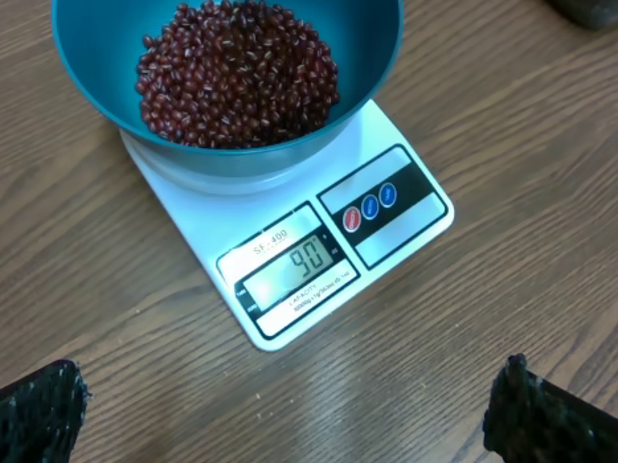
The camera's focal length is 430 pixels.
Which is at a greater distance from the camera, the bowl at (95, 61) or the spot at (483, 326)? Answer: I'd go with the spot at (483, 326).
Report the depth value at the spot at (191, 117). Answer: I'd estimate 243 millimetres.
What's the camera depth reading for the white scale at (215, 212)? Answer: 254 millimetres, roughly.
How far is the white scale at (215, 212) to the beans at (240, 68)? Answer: Just about 86 millimetres.
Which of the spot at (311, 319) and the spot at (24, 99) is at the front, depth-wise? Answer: Closer: the spot at (311, 319)
